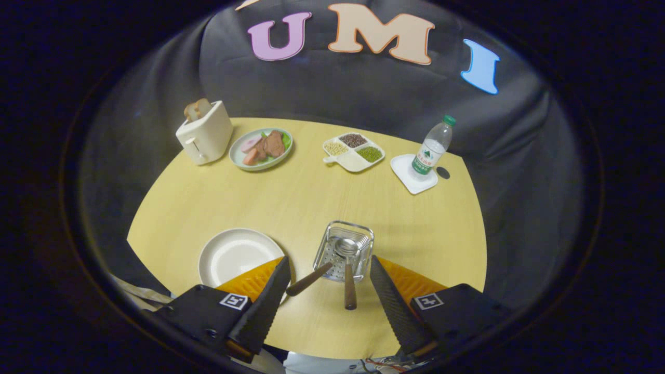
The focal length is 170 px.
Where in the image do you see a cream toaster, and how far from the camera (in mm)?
(204,131), 357 mm

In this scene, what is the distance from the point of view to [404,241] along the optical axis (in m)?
0.347

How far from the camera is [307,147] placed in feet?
1.709

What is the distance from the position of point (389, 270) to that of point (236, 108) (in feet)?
3.087

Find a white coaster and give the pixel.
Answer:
(412, 176)

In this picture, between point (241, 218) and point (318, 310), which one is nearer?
point (318, 310)

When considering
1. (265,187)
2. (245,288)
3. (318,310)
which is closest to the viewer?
(245,288)

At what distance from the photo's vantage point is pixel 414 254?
0.327 m

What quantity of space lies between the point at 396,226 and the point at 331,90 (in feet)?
1.828

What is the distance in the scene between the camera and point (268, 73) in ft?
1.523

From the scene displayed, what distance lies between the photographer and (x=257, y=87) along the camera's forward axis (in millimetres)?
528

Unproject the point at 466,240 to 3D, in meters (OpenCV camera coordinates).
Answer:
(0.351, 0.144, 0.339)

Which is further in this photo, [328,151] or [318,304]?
[328,151]

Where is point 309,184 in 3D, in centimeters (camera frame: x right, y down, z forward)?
(-6.6, -2.8, 43.2)

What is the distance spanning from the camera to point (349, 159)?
18.58 inches

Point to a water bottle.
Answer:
(432,148)

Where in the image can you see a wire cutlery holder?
(332,270)

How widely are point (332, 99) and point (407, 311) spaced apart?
68.0 centimetres

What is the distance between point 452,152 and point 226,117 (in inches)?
36.10

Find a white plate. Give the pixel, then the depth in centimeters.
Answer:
(234, 255), 29.5 centimeters

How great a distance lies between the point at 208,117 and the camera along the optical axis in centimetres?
35.6

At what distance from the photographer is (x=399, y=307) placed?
66 mm
